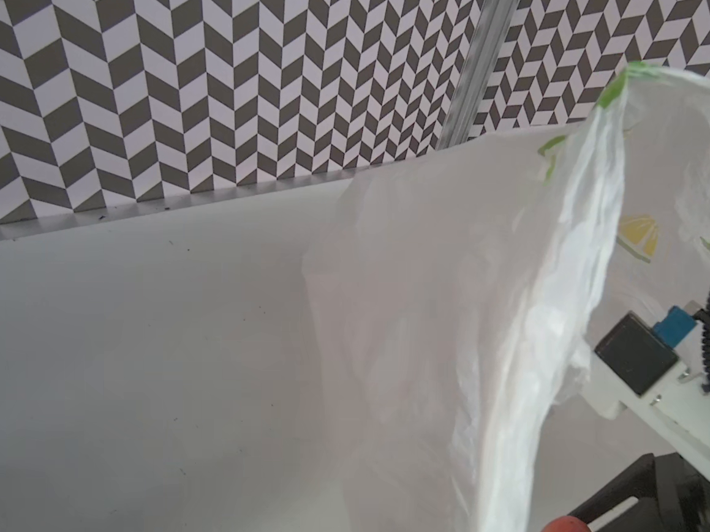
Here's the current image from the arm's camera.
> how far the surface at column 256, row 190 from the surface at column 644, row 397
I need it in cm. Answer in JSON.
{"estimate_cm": 46.9}
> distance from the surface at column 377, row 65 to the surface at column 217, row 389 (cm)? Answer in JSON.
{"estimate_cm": 40.0}
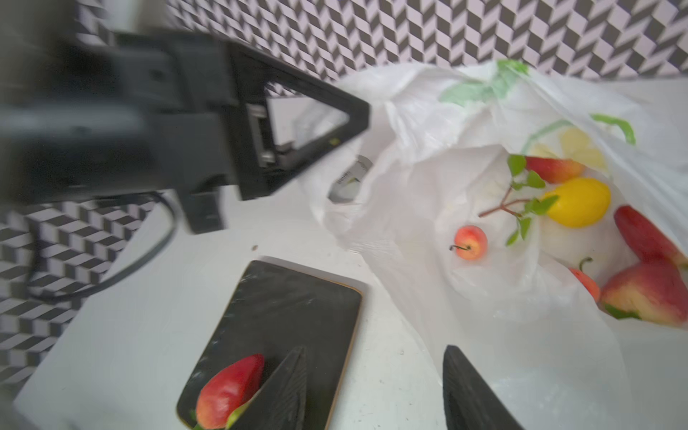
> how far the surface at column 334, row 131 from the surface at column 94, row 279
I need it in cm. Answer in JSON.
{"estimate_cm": 65.1}
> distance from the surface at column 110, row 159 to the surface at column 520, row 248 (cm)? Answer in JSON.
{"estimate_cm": 35.1}
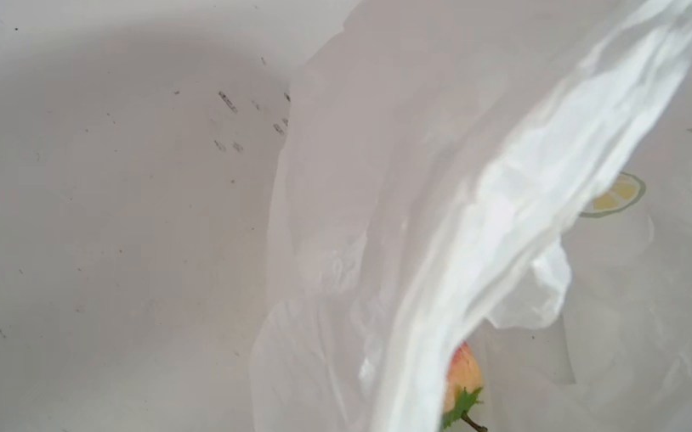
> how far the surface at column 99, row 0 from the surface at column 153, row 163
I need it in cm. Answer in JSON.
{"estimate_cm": 14.1}
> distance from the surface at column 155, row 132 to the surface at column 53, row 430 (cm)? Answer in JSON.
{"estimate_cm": 18.5}
